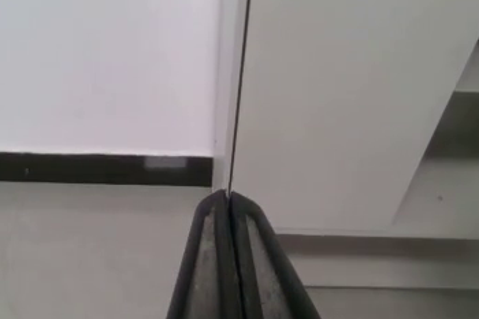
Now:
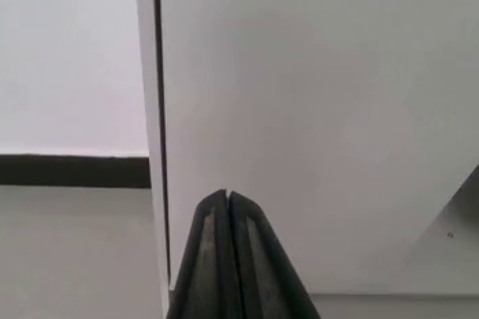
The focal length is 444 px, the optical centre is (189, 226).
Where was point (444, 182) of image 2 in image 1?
[424, 125]
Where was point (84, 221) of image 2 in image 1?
[142, 208]
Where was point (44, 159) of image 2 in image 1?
[112, 159]
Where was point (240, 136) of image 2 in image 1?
[293, 88]
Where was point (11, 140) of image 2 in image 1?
[88, 142]
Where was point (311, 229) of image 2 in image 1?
[336, 169]
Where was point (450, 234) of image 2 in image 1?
[440, 197]
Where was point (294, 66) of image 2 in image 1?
[329, 38]
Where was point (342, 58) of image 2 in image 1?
[357, 32]
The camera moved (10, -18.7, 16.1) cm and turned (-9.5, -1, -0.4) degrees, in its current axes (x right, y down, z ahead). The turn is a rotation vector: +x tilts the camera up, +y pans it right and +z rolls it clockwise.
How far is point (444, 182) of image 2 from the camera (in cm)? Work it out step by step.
Match in image 1: (424, 125)
Lens distortion: small
With the camera's turn undone = (424, 125) rotated by (9.5, 1, 0.4) degrees = (448, 44)
Disparity in y = 44 - 182 = -138 px
Pixels from centre = 44 - 226 = -182 px
Depth = (focal length * move down - pixels from centre * move ahead) / disparity = (444 * (-18.7) - (-182) * 16.1) / (-138) = (-8302.8 - (-2930.2)) / (-138) = -5372.6 / (-138) = 38.9 cm
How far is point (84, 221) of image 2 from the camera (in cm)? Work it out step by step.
Match in image 1: (142, 208)
Lens distortion: small
With the camera's turn undone = (142, 208) rotated by (9.5, 1, 0.4) degrees = (149, 133)
Disparity in y = 133 - 221 = -88 px
Pixels from centre = 133 - 226 = -93 px
Depth = (focal length * move down - pixels from centre * move ahead) / disparity = (444 * (-18.7) - (-93) * 16.1) / (-88) = (-8302.8 - (-1497.3)) / (-88) = -6805.5 / (-88) = 77.3 cm
